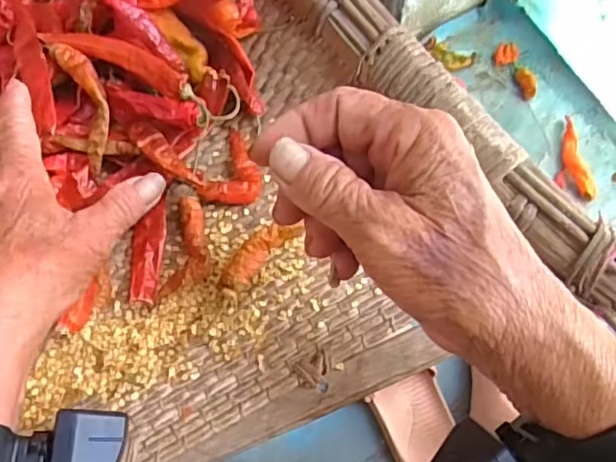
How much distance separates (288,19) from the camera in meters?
0.382

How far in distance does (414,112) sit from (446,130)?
14mm

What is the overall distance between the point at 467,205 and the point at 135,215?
7.64 inches

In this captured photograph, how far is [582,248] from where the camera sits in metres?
0.298

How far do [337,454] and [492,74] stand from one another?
0.619 meters

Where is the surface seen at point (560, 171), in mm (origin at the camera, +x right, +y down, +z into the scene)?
(370, -87, 853)

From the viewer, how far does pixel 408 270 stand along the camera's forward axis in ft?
0.631

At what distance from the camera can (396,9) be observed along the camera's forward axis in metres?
0.861

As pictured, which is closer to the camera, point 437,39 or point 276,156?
point 276,156

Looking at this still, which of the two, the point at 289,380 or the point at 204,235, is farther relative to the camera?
the point at 204,235

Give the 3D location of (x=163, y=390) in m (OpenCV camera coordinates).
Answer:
(-0.077, 0.085, 0.306)

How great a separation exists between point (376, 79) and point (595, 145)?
25.92 inches

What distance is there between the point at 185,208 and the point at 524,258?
0.717 ft

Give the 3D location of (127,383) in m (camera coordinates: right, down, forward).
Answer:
(-0.097, 0.082, 0.311)

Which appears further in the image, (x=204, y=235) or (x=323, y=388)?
(x=204, y=235)

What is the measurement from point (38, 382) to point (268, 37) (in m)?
0.254

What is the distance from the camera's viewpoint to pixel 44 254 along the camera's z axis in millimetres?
268

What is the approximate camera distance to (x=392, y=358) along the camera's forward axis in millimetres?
306

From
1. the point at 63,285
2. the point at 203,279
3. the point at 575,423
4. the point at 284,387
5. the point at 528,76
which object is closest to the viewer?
the point at 575,423

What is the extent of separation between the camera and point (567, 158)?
848mm

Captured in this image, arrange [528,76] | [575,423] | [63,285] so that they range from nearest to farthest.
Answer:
[575,423]
[63,285]
[528,76]

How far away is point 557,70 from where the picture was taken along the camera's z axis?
3.014 feet

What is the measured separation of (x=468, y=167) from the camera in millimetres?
202
